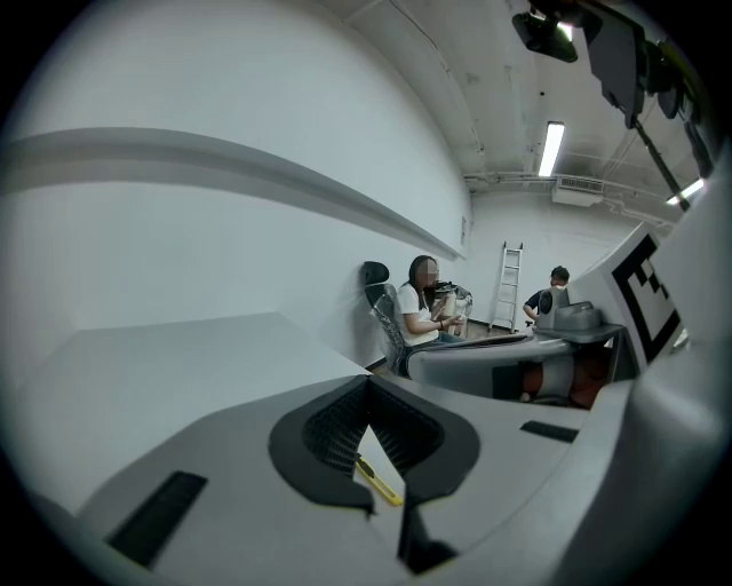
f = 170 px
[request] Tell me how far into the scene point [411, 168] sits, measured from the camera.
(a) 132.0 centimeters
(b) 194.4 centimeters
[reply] a
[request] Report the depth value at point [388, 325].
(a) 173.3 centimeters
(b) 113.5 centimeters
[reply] b
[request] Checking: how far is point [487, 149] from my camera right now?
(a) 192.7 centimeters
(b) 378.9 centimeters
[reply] a
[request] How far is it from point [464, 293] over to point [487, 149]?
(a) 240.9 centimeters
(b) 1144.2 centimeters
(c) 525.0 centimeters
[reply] a
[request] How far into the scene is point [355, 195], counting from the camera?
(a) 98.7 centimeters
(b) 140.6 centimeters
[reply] a
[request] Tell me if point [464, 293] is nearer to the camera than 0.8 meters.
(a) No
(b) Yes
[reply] a
